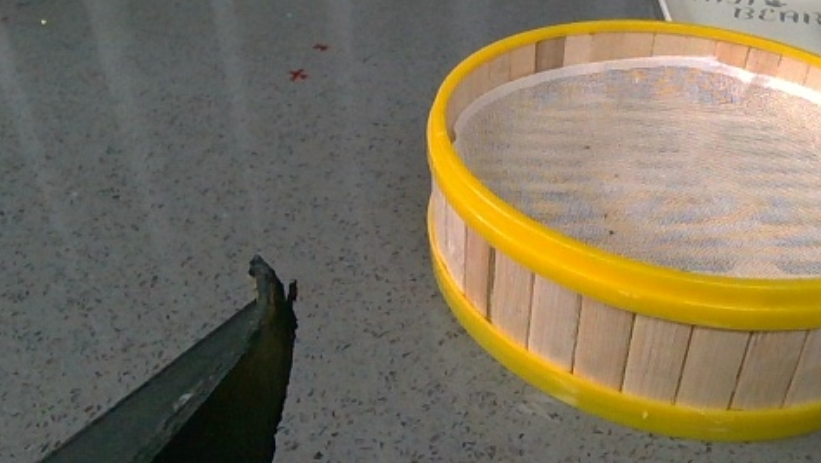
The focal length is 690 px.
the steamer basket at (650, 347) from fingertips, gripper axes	34 mm right; 88 mm down; 82 mm forward
